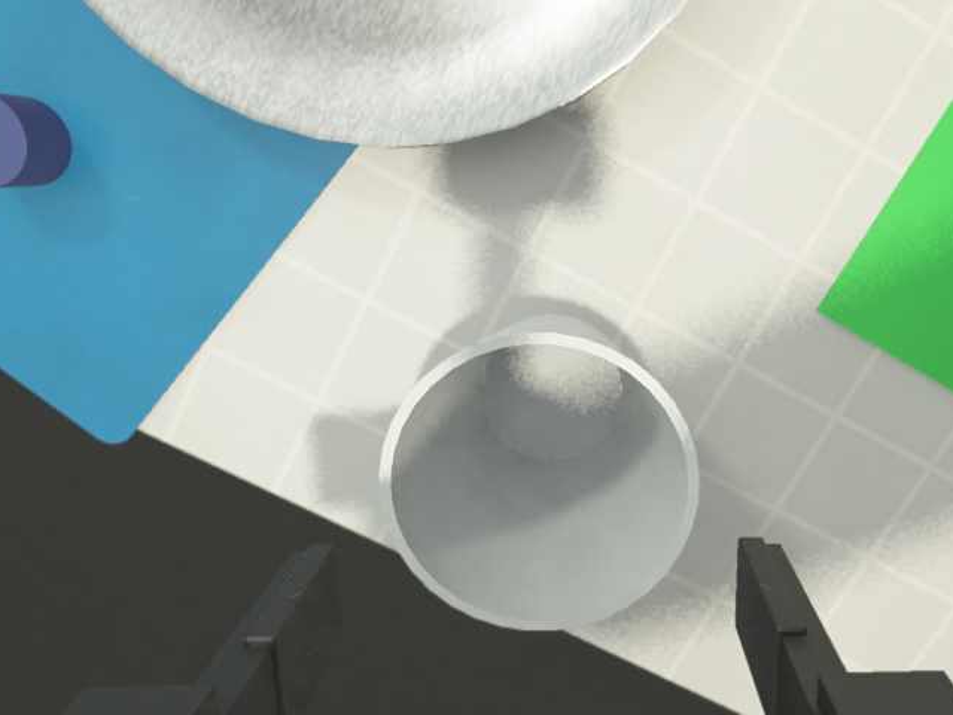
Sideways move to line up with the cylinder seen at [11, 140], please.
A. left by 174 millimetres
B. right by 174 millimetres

A. left by 174 millimetres

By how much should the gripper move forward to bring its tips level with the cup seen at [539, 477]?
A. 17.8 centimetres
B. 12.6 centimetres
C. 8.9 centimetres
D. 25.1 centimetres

B. 12.6 centimetres

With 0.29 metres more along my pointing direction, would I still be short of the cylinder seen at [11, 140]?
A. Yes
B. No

B. No

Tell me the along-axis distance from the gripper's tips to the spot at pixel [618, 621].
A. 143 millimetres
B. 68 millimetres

A. 143 millimetres

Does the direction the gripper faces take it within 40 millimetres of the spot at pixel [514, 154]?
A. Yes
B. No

B. No

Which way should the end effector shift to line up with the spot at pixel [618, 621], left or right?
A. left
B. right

B. right

